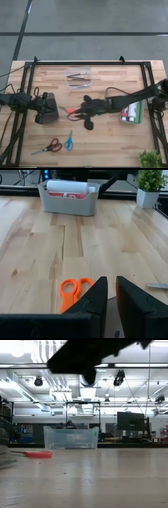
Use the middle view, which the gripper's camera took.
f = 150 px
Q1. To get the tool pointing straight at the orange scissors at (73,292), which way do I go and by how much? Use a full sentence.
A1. The sideways and vertical offset from the gripper's axis to the orange scissors at (73,292) is 5 cm left and 8 cm down.

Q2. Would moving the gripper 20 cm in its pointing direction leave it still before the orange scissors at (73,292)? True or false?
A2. false

